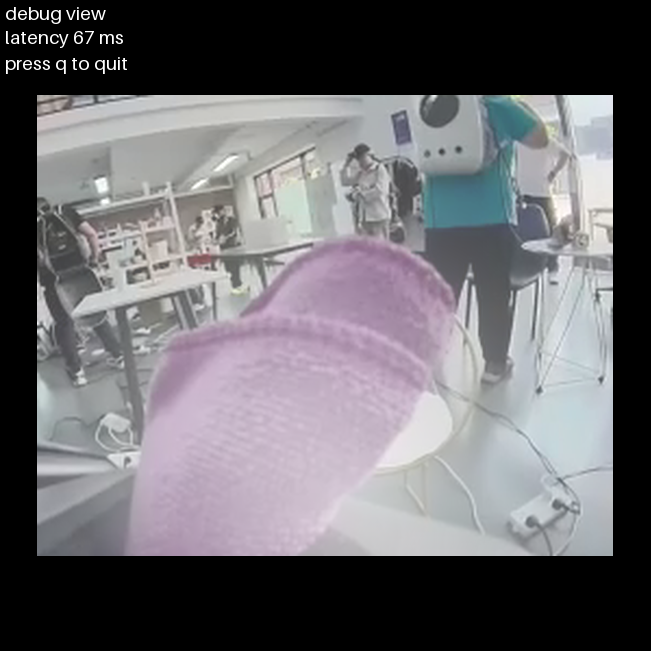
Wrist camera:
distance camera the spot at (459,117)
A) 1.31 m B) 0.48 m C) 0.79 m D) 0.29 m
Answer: A) 1.31 m
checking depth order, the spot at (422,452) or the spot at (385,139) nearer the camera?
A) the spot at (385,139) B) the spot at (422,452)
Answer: B) the spot at (422,452)
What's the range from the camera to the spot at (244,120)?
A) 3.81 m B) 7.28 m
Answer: A) 3.81 m
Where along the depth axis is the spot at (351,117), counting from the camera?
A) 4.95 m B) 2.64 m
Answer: A) 4.95 m
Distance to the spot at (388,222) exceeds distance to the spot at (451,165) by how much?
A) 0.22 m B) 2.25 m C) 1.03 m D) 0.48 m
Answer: B) 2.25 m
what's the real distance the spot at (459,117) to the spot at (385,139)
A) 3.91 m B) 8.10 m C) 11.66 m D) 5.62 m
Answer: A) 3.91 m
